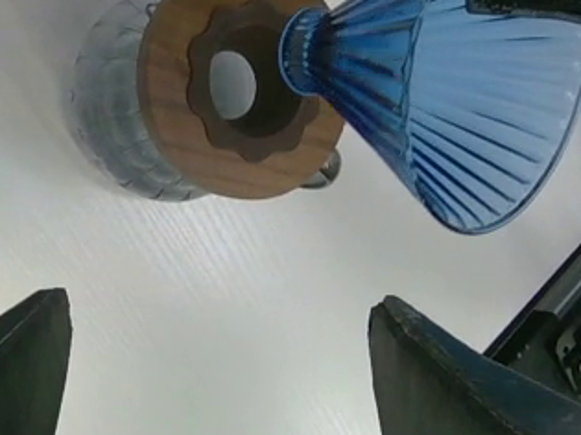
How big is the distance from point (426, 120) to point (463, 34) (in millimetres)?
30

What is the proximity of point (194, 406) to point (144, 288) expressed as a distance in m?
0.08

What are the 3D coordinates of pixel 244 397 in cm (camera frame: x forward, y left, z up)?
(44.1, 2.9, -11.0)

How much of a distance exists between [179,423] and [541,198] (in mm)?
334

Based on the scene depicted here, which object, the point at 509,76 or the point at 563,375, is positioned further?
the point at 563,375

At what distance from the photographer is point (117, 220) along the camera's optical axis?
383 millimetres

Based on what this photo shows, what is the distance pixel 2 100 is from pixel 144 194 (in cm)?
8.6

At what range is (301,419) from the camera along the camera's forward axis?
0.47 meters

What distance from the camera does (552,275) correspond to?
60.0 centimetres

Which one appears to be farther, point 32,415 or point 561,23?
point 561,23

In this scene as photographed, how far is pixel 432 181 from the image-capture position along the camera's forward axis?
0.23 m

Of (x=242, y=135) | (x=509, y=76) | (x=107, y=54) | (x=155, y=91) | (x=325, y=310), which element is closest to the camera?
(x=509, y=76)

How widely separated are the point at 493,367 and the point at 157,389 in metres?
0.33

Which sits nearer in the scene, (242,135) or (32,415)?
(32,415)

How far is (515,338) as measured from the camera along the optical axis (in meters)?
0.58

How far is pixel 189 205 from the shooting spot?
0.41 m

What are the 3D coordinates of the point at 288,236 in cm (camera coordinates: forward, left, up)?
(44.8, 0.2, -1.2)

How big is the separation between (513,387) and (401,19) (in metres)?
0.12

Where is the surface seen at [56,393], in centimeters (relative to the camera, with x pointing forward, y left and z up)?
(13.6, 4.6, -3.4)

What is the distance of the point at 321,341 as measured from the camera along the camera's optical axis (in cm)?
47.1

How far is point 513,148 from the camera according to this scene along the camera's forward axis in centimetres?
24.3

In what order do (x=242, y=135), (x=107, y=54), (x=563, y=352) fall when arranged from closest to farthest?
1. (x=242, y=135)
2. (x=107, y=54)
3. (x=563, y=352)

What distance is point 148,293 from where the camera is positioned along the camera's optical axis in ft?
1.30
